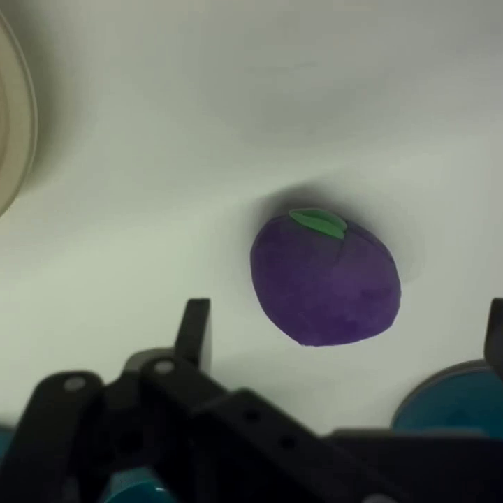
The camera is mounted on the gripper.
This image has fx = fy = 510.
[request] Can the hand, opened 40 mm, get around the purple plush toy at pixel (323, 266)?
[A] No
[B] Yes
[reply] [A] No
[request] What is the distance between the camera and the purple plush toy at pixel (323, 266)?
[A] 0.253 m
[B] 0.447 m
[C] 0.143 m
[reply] [A] 0.253 m
